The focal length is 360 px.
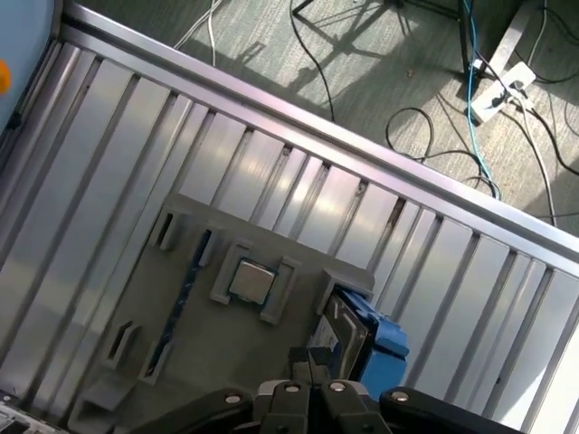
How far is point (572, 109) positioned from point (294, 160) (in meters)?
1.331

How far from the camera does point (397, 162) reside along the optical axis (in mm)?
343

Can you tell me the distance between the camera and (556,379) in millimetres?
342

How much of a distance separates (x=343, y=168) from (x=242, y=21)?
1.064 metres

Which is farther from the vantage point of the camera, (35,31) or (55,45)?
(55,45)

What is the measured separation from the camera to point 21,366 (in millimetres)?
330

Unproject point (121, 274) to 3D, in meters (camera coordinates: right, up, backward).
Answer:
(-0.155, -0.050, -0.335)

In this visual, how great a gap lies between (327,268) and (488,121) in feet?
3.749

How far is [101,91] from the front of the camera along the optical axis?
338 millimetres

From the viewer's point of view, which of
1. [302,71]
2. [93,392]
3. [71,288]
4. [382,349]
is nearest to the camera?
[382,349]

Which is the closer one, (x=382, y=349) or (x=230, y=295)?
(x=382, y=349)

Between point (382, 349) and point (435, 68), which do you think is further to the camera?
point (435, 68)

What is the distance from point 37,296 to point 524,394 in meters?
0.472

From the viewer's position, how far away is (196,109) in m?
0.339

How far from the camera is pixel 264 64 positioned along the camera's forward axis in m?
1.188

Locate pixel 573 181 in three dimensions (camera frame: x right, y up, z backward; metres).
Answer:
(0.976, 0.136, -1.211)

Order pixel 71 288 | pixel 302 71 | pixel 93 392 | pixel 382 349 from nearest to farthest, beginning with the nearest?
pixel 382 349 < pixel 93 392 < pixel 71 288 < pixel 302 71

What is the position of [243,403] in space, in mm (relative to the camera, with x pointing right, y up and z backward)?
(-12, -52, -102)

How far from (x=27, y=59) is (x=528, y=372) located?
1.768 feet

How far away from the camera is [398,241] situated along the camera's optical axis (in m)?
0.342

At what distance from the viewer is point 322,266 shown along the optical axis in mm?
330

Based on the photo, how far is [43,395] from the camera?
1.083ft

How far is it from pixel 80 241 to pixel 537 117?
4.627 feet
